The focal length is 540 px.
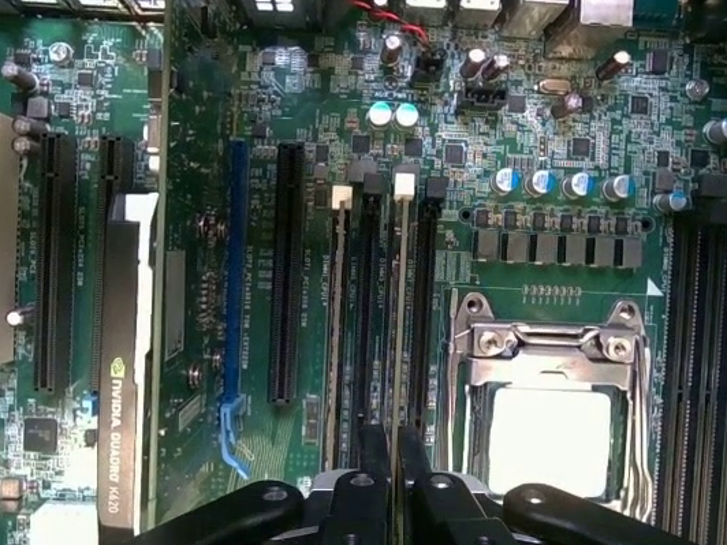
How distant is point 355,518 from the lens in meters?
0.092

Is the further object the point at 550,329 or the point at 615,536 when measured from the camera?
the point at 550,329

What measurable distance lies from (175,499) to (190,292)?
0.054 meters

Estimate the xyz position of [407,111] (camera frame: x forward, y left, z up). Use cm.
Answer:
(18.5, -1.5, 5.5)

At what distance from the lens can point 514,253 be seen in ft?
0.625

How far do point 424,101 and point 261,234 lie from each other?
0.075 metres

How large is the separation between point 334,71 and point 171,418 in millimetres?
130

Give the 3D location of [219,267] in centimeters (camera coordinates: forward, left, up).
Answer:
(16.8, 4.5, 0.2)

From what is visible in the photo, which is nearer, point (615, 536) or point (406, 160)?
point (615, 536)

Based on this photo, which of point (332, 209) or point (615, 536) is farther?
point (332, 209)

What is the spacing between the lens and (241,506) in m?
0.095

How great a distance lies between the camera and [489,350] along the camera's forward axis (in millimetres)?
190

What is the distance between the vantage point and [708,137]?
0.650ft

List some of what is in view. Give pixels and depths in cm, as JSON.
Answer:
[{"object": "silver processor socket", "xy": [552, 407], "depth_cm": 19.1}, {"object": "green motherboard", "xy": [252, 107], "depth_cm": 19.1}]

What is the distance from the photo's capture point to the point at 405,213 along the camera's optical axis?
176 millimetres

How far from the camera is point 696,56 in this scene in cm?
19.9

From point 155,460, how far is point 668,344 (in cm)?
17.9

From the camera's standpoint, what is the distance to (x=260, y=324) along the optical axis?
0.633 ft
